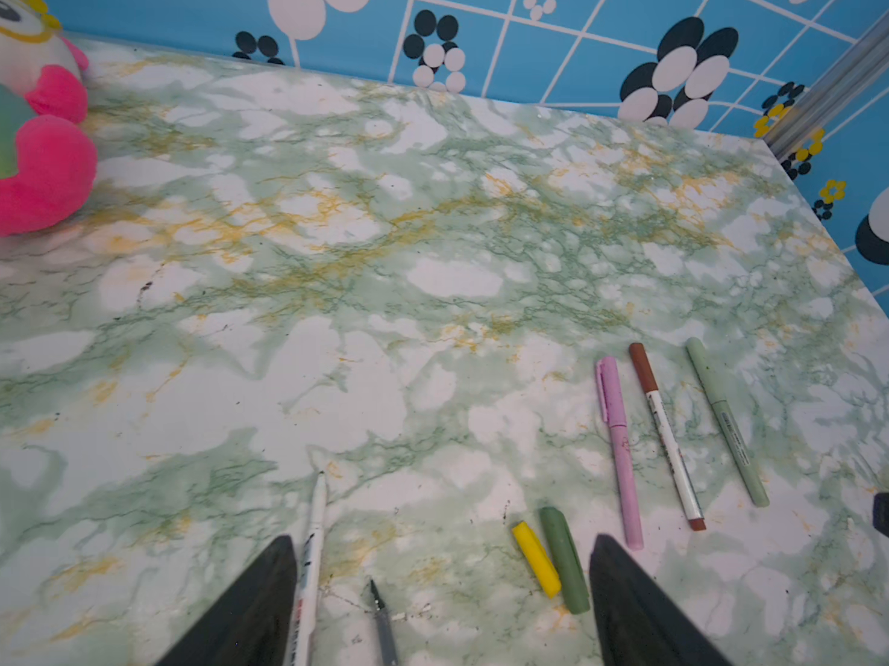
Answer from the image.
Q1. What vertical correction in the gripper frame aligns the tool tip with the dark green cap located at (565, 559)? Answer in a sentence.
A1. The up/down move of the end effector in its own frame that lines it up with the dark green cap located at (565, 559) is 15.5 cm down.

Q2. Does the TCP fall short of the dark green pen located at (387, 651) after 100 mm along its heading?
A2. no

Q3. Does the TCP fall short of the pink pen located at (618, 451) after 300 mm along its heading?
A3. no

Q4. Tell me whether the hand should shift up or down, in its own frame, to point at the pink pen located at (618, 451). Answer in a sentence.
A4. In the tool frame, the vertical direction toward the pink pen located at (618, 451) is down.

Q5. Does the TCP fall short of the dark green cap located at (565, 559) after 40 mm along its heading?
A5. yes

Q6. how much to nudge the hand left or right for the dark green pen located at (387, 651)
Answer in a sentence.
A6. To line the gripper up with the dark green pen located at (387, 651), it needs to move 2.7 cm left.

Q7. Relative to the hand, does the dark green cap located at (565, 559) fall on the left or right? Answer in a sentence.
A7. Relative to the end effector, the dark green cap located at (565, 559) falls on the right.

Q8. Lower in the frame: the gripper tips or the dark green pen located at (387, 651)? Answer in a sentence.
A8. In the frame, the dark green pen located at (387, 651) appears lower than the gripper tips.

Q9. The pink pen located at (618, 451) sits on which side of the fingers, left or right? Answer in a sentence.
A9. To center on the pink pen located at (618, 451), the arm must translate right.

